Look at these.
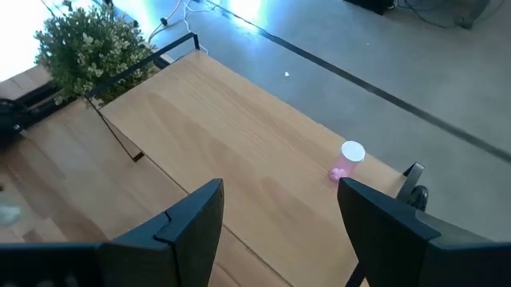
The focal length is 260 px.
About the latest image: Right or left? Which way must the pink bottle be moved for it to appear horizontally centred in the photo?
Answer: Left
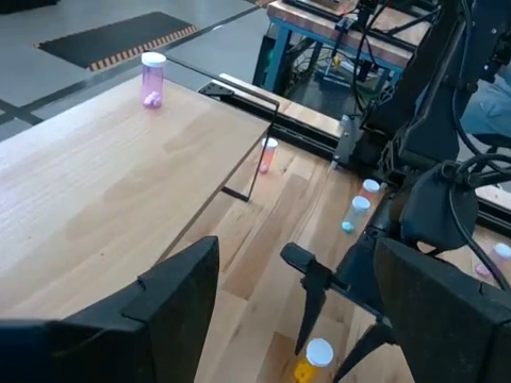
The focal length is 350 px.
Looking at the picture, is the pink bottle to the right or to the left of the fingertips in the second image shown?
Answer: Left
